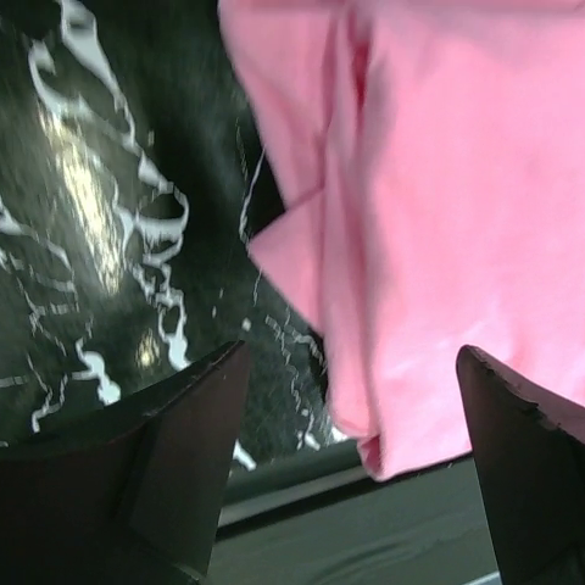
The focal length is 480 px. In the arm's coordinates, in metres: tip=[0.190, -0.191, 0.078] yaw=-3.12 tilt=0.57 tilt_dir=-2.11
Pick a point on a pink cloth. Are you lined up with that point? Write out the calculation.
Pink cloth: pixel (512, 177)
Where the gripper would land: (313, 298)
Offset right in the image ≈ 0.077 m
Offset up in the image ≈ 0.047 m
Image right, in the arm's axes = (cos(yaw), sin(yaw)) = (cos(-3.12), sin(-3.12)) = (-1.000, -0.022)
Image up, in the arm's axes = (-sin(yaw), cos(yaw)) = (0.022, -1.000)
Move = offset right × image right + offset up × image up = 0.077 × (-1.000, -0.022) + 0.047 × (0.022, -1.000) = (-0.076, -0.049) m
Goal = tip + move = (0.190, -0.191) + (-0.076, -0.049) = (0.114, -0.240) m
Length of the move = √((-0.076)² + (-0.049)²) = 0.090 m
Lined up (within 0.02 m)? 0.090 ≥ 0.02, so no
